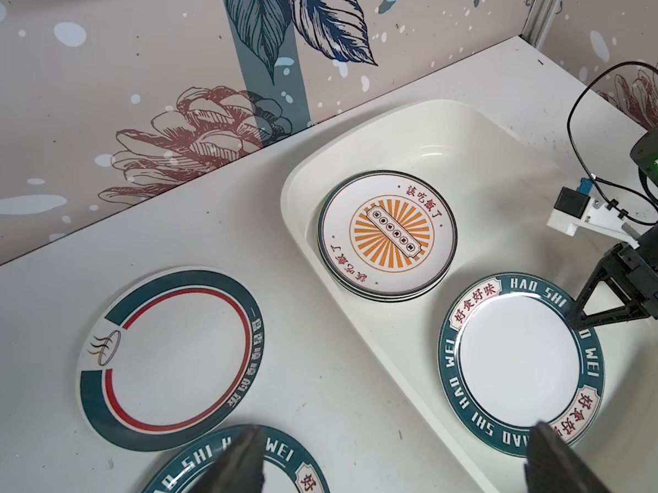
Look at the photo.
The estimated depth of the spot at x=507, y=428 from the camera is 37.5cm.
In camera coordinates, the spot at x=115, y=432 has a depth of 40.0cm.
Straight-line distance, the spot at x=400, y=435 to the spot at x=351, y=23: 51.9cm.
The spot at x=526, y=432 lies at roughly 37.2cm from the camera.
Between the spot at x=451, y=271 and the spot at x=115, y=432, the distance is 38.7cm.
